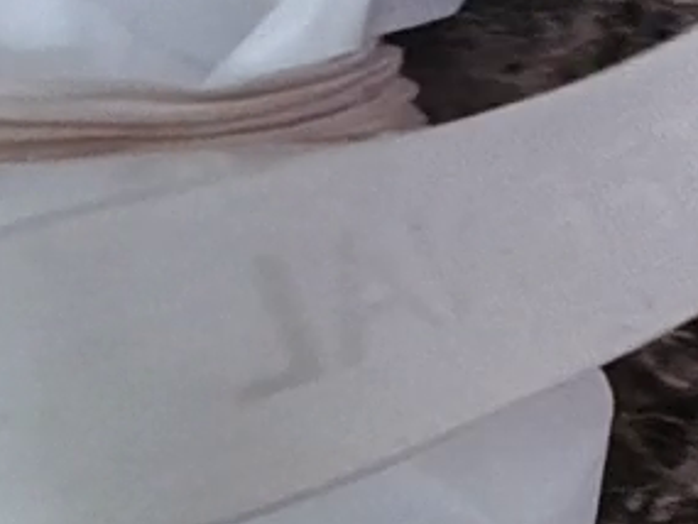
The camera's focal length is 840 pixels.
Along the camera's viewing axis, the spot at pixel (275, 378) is 3.6 in out.
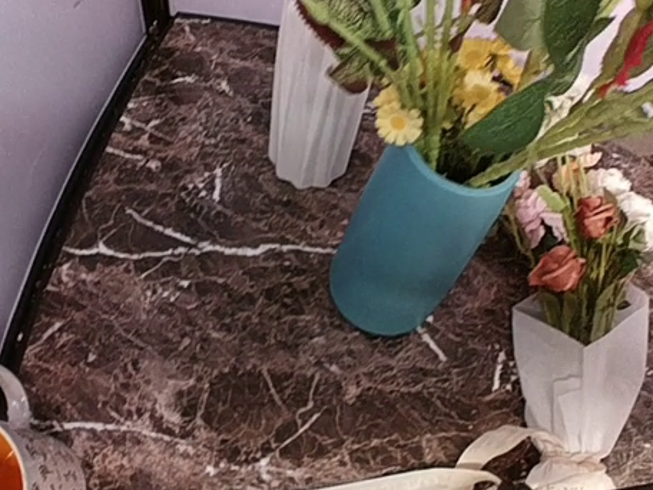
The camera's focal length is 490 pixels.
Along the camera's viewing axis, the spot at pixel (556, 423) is 14.0 in out.
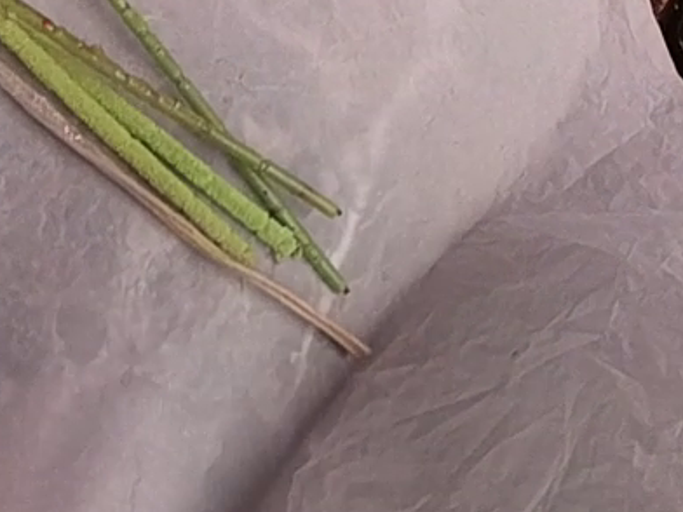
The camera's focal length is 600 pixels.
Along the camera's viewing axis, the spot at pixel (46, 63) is 5.9 in out.
